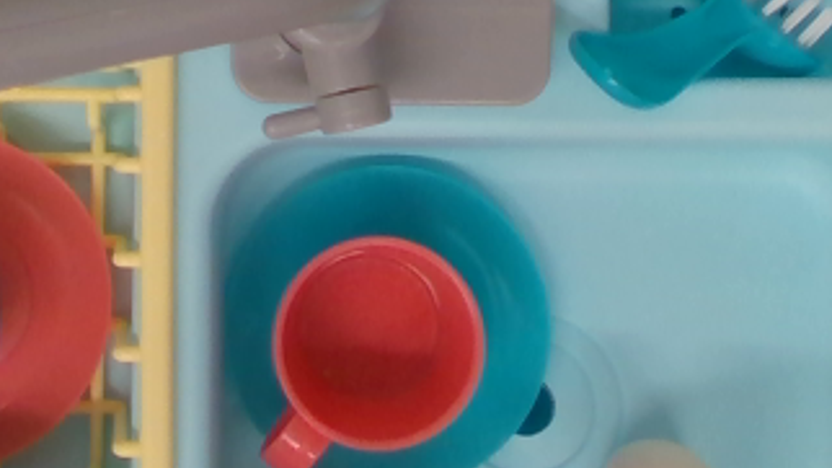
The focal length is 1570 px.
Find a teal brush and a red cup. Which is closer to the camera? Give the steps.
Teal brush: at (706, 37), depth ≈ 42.9 cm
Red cup: at (375, 345), depth ≈ 47.7 cm
Comparison: 42.9 < 47.7
Closer to the camera: teal brush
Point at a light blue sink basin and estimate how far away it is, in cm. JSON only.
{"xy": [810, 290], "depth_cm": 48.6}
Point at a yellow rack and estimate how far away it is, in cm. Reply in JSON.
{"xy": [125, 314], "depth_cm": 45.3}
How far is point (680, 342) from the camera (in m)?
0.486
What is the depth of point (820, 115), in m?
0.426
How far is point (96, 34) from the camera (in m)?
0.256
